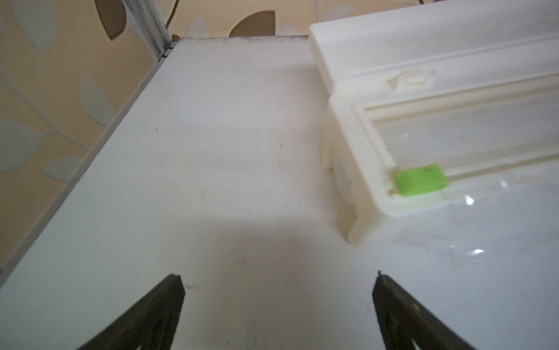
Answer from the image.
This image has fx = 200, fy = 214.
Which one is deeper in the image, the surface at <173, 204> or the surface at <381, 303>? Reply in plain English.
The surface at <173, 204> is more distant.
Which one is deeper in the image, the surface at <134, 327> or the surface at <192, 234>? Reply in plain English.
The surface at <192, 234> is more distant.
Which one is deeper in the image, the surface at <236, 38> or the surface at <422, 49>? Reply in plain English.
The surface at <236, 38> is more distant.
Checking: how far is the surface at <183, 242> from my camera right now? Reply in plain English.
174 mm or so.
